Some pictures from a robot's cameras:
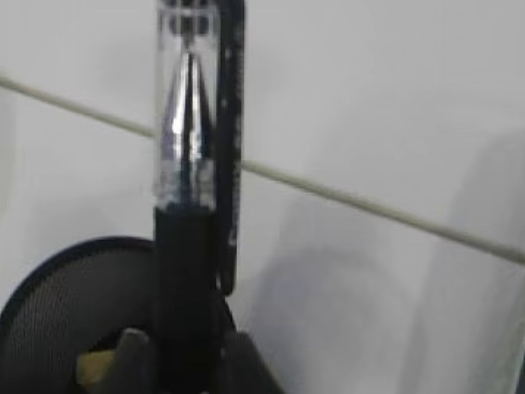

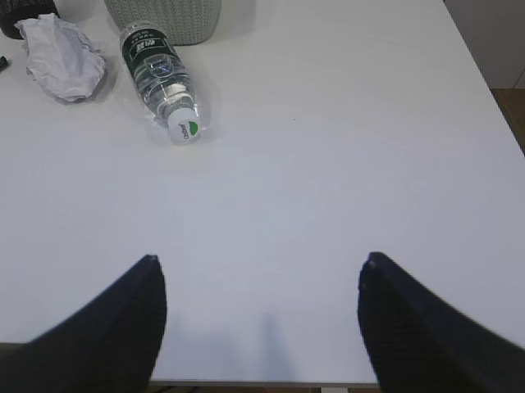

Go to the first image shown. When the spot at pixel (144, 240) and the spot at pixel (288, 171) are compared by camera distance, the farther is the spot at pixel (288, 171).
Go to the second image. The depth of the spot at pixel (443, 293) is 13.3 inches.
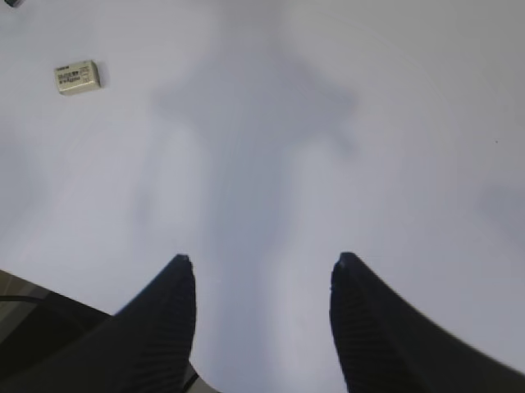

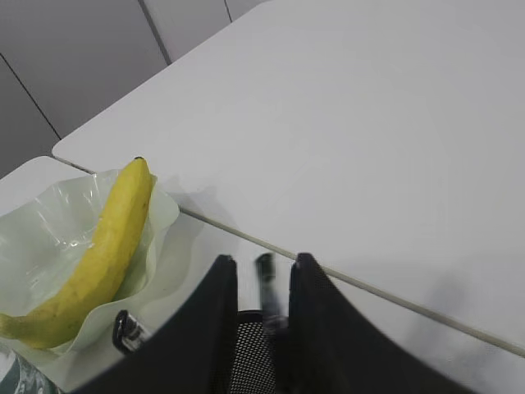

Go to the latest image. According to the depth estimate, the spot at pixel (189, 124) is 23.7 inches from the camera.
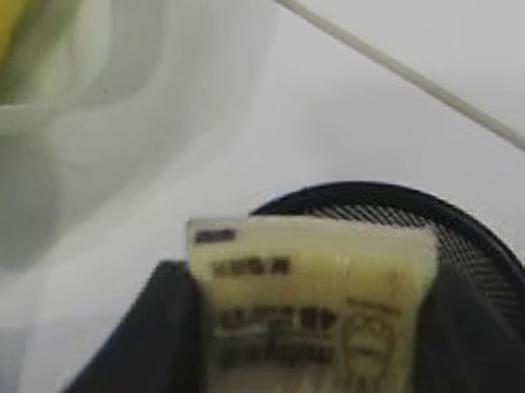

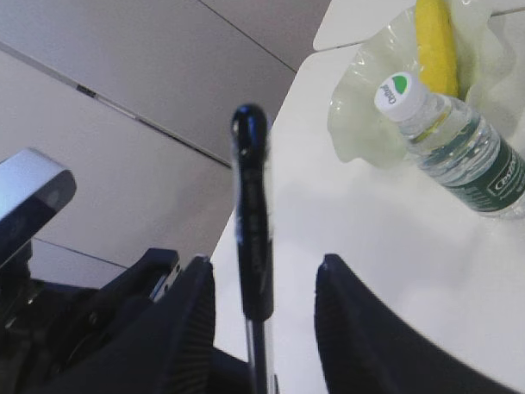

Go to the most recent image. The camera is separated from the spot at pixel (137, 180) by 49.8 inches.
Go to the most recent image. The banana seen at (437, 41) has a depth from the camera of 18.6 inches.
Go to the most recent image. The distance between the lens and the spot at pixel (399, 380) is 2.5 inches.
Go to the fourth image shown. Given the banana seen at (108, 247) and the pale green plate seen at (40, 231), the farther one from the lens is the pale green plate.
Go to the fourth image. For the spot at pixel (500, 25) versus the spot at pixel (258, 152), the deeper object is the spot at pixel (500, 25).
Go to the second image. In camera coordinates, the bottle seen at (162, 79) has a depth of 16.9 inches.
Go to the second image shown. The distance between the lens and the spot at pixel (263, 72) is 20.4 inches.
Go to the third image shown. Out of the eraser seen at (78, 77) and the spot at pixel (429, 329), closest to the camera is the spot at pixel (429, 329).
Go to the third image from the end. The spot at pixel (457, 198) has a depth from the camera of 14.1 inches.
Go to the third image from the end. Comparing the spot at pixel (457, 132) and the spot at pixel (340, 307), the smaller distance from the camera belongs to the spot at pixel (340, 307).
